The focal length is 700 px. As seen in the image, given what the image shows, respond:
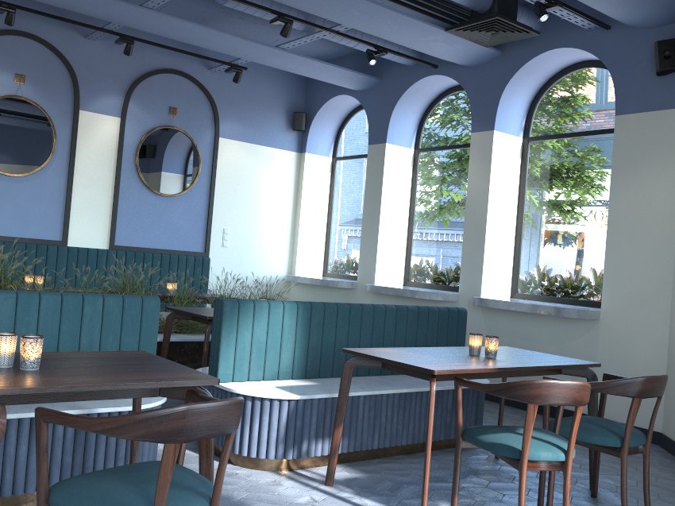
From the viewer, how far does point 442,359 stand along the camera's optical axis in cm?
379

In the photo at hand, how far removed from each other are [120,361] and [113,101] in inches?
231

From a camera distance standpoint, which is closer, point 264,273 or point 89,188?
point 89,188

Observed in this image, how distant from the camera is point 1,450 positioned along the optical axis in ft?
9.96

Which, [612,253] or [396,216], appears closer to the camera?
[612,253]

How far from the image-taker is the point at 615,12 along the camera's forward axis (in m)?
5.66

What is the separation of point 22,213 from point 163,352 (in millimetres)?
2969

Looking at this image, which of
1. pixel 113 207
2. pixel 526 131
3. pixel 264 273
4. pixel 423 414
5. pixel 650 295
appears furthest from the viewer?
pixel 264 273

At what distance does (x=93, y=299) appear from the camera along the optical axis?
368 centimetres

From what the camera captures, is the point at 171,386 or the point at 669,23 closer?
the point at 171,386

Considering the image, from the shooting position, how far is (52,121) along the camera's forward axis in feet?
24.9

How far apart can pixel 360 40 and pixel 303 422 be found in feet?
14.3

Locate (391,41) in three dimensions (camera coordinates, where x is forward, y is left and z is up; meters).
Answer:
(7.10, -0.55, 2.13)

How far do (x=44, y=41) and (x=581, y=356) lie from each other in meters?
6.29

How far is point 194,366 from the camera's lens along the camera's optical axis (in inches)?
238

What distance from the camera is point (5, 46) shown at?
23.8ft

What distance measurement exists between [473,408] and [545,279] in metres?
2.54

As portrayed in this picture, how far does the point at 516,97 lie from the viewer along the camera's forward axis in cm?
723

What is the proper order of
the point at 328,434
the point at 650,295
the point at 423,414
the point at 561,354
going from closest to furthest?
the point at 328,434
the point at 423,414
the point at 650,295
the point at 561,354

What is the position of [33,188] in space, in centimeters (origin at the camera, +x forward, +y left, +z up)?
(750, 328, 69)

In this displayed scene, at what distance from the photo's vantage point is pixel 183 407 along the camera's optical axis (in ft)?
6.50

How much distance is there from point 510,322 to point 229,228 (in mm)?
3900

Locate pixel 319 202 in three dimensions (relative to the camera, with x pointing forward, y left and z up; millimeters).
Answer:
(9816, 251, 699)
